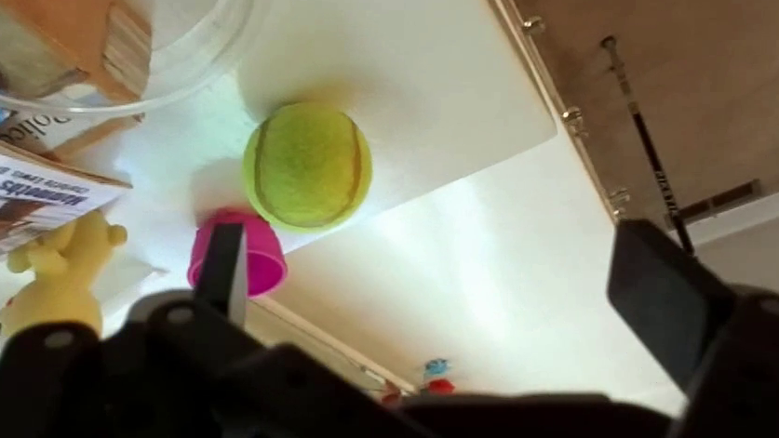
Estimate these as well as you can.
How far from the camera would you say the magenta cup is?
Answer: Roughly 0.390 m.
For a two-finger grasp, how wide is the tennis ball?
Answer: Roughly 0.060 m.
How far from the magenta cup at (264, 250) is the tennis ball at (305, 159)?
Answer: Roughly 0.102 m.
Estimate the distance between the camera and the tennis ball.
Answer: Roughly 0.306 m.
